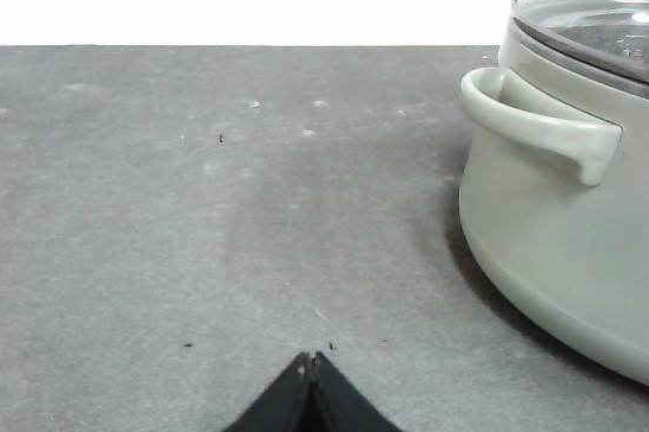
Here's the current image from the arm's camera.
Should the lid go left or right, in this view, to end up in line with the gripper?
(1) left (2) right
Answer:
(1) left
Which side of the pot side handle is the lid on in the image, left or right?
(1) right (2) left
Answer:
(1) right
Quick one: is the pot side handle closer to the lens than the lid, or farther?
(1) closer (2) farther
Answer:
(1) closer
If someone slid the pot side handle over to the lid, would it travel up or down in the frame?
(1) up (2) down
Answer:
(1) up
